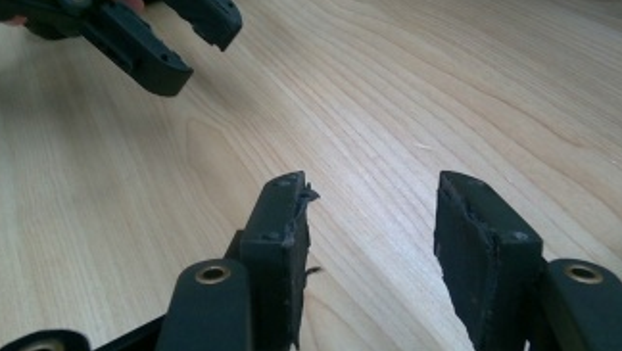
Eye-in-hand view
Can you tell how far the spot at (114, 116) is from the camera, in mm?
Around 259 millimeters.
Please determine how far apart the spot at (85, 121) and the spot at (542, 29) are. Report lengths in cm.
26.7 centimeters or so.
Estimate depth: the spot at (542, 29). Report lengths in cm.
I'd estimate 21.3 centimeters.
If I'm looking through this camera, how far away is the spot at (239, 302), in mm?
Estimated at 63 millimeters.
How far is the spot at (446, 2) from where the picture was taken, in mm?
It's roughly 244 millimeters from the lens.
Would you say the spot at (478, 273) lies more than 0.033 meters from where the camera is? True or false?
true
